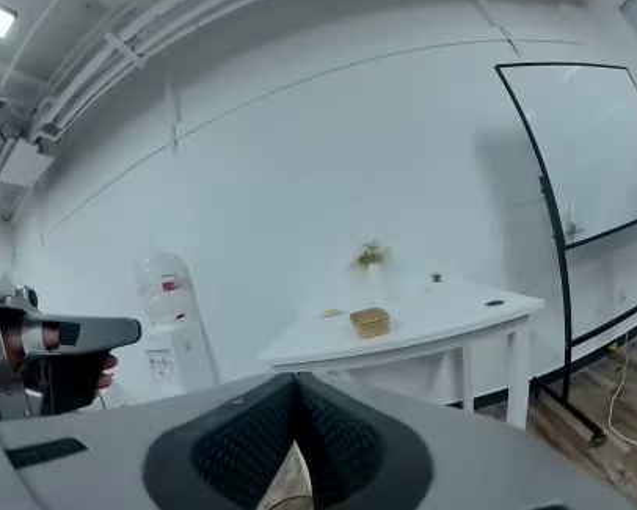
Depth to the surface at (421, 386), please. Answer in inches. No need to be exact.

49 in.

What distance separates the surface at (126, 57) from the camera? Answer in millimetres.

I'd say 1119 mm.

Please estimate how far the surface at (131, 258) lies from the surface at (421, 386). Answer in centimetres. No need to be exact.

That's roughly 228 cm.

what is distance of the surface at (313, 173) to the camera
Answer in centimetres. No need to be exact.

134 cm, roughly.

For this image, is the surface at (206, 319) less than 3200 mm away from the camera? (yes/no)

yes

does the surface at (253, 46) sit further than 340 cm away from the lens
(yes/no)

no

